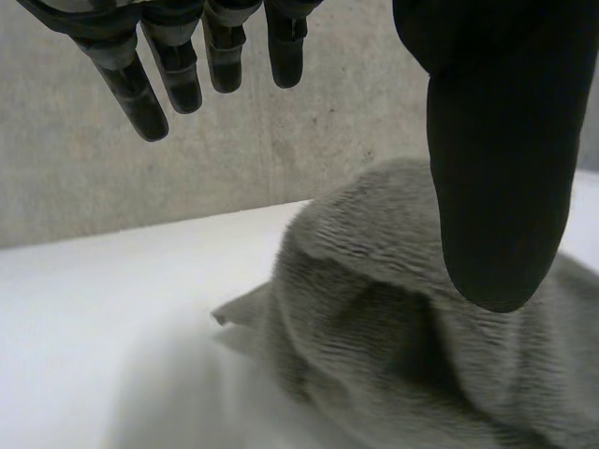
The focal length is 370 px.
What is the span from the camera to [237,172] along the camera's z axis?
0.686m

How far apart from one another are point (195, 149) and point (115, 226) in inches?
7.71

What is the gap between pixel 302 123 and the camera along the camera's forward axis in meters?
0.699

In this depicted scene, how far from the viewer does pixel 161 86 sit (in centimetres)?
60.2

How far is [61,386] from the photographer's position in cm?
26.7

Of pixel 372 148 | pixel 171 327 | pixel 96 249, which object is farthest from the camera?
pixel 372 148

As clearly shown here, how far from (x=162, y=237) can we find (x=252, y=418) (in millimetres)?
427

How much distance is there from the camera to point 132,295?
15.73 inches

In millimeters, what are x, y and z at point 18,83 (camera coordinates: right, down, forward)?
(-423, -216, 546)

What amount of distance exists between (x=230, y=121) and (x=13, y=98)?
1.071ft

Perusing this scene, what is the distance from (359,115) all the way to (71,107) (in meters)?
0.506

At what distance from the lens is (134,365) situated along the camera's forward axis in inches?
11.11

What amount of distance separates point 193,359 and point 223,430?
7.8 centimetres

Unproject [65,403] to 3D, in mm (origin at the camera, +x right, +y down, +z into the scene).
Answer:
(-162, 121, 250)

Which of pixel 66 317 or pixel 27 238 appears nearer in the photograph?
pixel 66 317

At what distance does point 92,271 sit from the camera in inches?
18.66

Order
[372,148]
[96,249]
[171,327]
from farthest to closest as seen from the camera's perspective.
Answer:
[372,148] → [96,249] → [171,327]

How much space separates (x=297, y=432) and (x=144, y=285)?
0.276 meters

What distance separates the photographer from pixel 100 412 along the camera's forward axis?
238 mm

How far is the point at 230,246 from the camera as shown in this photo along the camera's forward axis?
0.517 m

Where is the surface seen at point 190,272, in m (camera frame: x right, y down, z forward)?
(-0.133, 0.054, 0.443)

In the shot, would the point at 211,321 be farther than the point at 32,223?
No

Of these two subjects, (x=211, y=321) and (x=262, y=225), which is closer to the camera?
(x=211, y=321)
